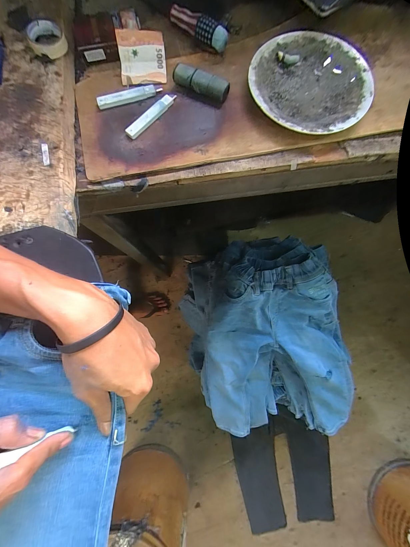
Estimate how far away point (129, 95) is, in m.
0.305
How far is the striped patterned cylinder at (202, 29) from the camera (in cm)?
32.4
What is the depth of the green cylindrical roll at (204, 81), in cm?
30.9
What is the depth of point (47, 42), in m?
0.296
